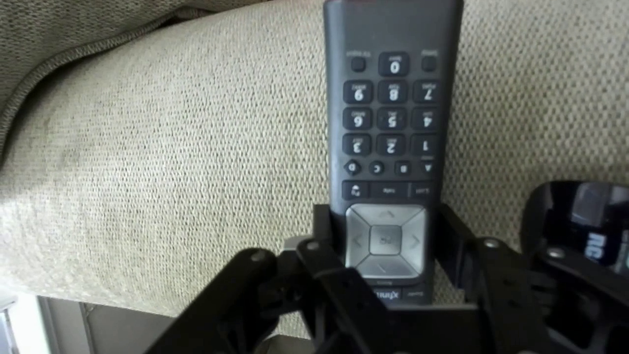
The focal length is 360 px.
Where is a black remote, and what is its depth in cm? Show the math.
Location: (391, 37)
Edge pixels: (329, 154), (444, 154)
Size in pixels = 444 - 329 = 115 px
True size ≈ 4.4 cm
Distance = focal length · true size / size in pixels = 360 · 4.4 / 115 = 13.8 cm
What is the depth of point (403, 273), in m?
0.152
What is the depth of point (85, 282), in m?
0.307
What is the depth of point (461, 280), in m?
0.134
